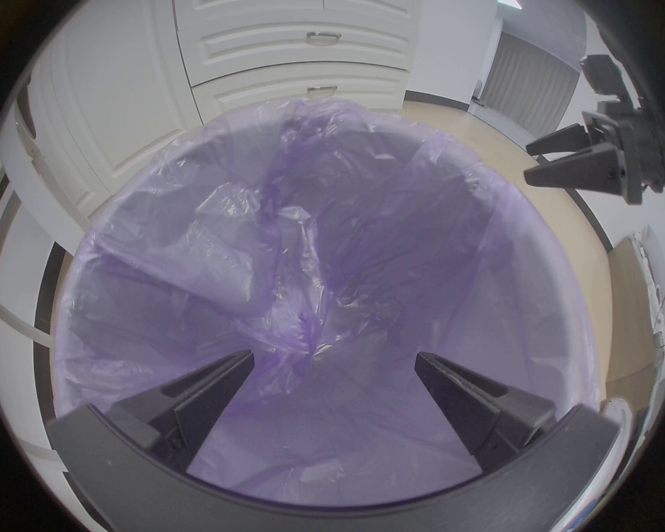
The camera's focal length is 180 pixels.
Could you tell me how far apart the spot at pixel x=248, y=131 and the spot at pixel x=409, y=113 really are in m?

~1.294 m

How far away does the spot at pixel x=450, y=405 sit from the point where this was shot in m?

~0.054 m

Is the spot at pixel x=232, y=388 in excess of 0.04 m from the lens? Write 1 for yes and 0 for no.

1

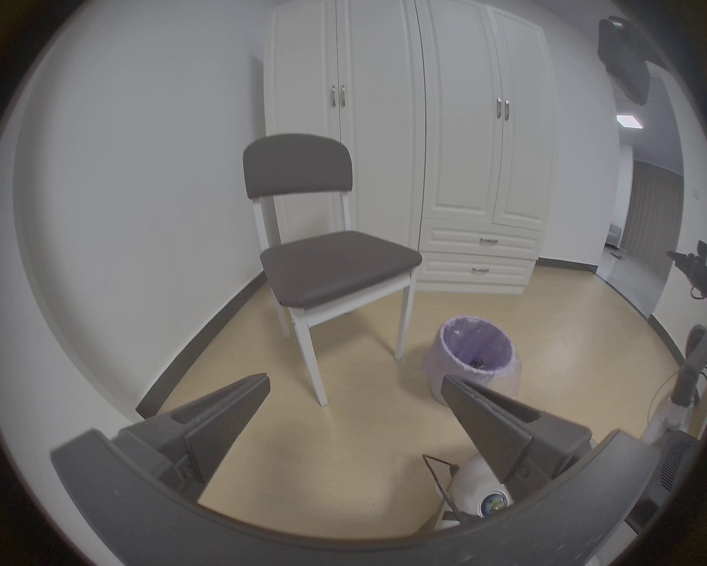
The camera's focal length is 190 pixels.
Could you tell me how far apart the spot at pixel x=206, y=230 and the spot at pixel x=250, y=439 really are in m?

~0.894 m

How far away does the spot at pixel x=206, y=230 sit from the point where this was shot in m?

~0.758 m

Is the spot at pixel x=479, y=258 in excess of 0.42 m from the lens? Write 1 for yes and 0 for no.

1

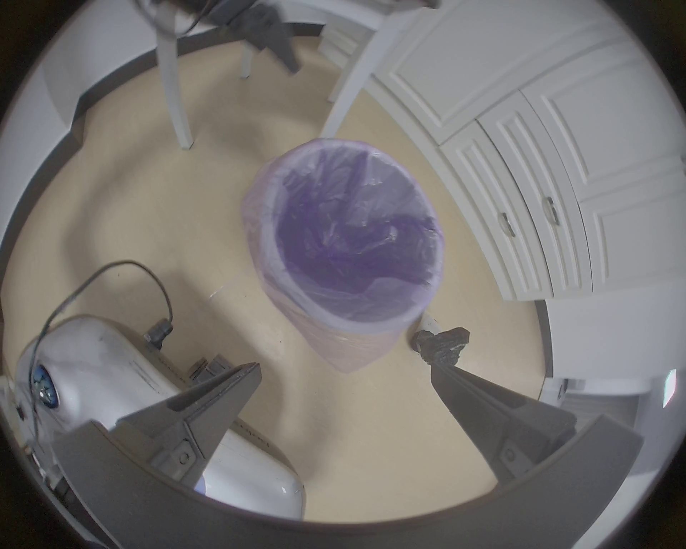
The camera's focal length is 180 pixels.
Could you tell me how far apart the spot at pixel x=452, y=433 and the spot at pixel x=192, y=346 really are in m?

~0.902 m

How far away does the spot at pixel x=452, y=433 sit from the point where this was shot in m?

~0.521 m

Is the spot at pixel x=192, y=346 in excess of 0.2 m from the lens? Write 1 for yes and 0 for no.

1

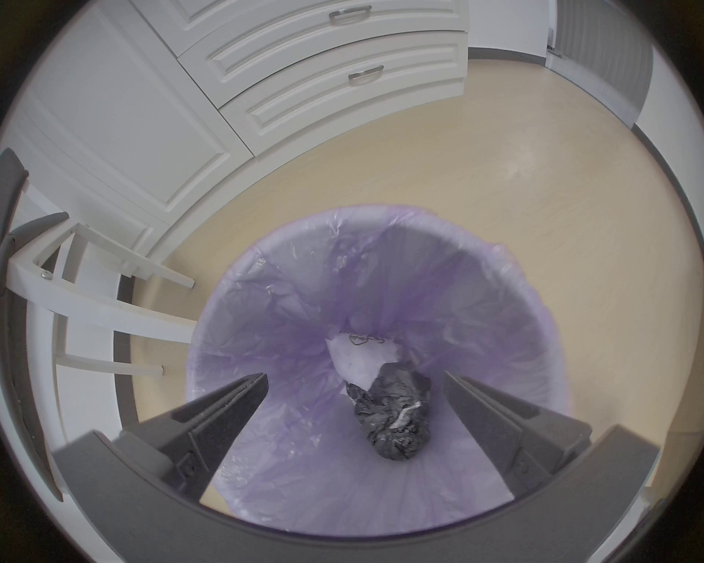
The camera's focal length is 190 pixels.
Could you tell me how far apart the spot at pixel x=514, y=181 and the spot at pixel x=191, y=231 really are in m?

~1.034 m

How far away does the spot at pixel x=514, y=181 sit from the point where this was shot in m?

~0.330 m

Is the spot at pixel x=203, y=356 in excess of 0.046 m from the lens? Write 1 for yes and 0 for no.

1

